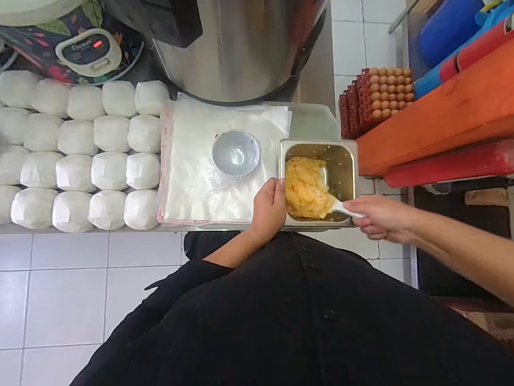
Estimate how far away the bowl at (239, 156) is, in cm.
49.9
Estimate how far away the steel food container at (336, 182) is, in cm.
48.8
